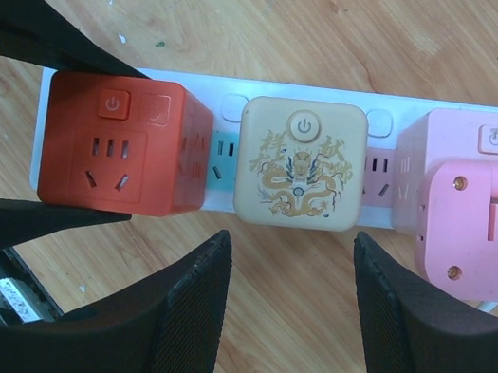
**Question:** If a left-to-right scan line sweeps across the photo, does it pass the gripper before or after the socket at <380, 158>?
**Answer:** before

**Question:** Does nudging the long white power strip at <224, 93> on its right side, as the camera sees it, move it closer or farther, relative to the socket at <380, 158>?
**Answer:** farther

